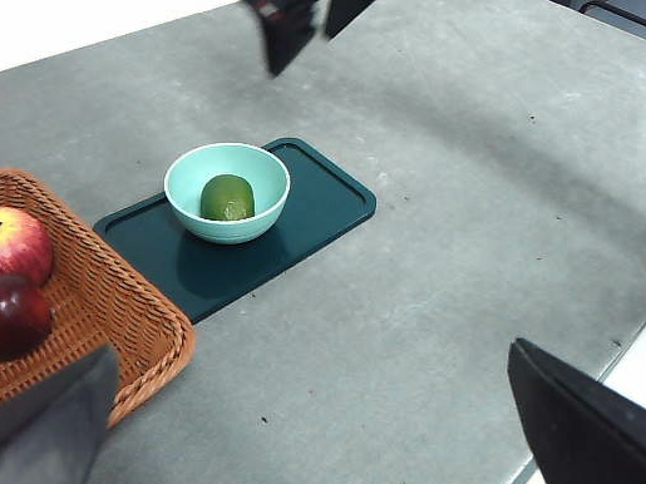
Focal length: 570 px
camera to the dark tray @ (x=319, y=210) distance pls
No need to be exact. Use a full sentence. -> The distance between the lens and the dark tray @ (x=319, y=210) is 24 in.
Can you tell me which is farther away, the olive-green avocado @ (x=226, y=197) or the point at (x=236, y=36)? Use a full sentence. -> Between the olive-green avocado @ (x=226, y=197) and the point at (x=236, y=36), the one lying at greater depth is the point at (x=236, y=36).
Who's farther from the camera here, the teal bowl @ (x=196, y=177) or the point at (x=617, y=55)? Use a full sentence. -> Of the teal bowl @ (x=196, y=177) and the point at (x=617, y=55), the one sitting further away is the point at (x=617, y=55).
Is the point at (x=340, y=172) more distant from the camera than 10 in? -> yes
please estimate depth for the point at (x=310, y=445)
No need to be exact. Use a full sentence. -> The image puts the point at (x=310, y=445) at a depth of 17 in.
